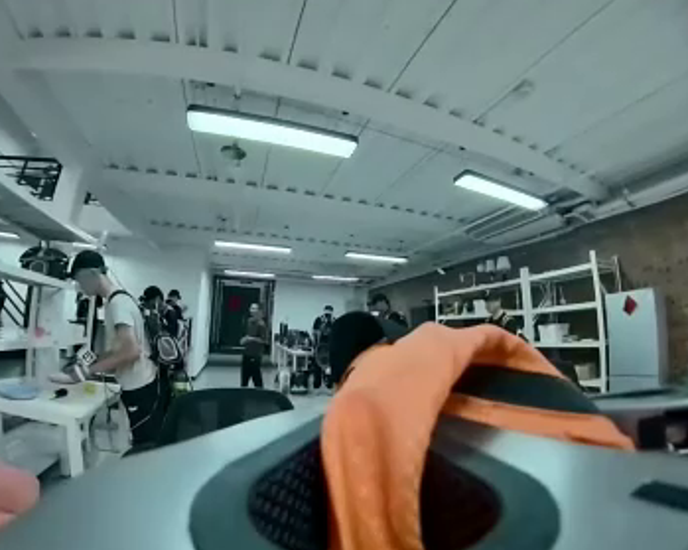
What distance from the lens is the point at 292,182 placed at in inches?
133.35

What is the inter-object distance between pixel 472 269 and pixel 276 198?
3131 millimetres

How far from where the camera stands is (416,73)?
171.9 centimetres

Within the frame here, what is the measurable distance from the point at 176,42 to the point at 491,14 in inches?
75.74

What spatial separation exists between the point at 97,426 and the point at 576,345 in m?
5.278

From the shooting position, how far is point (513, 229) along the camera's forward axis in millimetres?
3801

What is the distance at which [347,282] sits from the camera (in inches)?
196.02

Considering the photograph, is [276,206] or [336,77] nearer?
[336,77]

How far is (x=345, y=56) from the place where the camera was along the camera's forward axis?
5.292ft

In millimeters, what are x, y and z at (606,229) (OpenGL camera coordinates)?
(3261, 512, -2940)

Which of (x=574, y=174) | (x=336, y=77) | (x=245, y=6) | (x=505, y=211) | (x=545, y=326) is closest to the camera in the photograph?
(x=245, y=6)

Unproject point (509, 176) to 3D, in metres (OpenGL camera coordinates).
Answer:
(1.860, 1.091, -2.958)

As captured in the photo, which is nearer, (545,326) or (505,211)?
(545,326)

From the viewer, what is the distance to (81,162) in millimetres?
2416

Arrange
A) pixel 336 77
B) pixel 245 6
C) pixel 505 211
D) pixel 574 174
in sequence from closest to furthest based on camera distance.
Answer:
1. pixel 245 6
2. pixel 336 77
3. pixel 574 174
4. pixel 505 211

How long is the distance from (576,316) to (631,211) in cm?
145.2

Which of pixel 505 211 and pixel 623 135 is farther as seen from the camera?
pixel 505 211

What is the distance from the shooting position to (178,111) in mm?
2111

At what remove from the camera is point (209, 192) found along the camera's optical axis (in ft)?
11.449

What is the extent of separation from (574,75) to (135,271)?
6.023 meters

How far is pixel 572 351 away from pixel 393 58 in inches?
146.27

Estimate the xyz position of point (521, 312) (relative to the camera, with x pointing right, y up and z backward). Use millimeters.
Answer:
(2340, -527, -3587)

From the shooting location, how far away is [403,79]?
178.6 cm
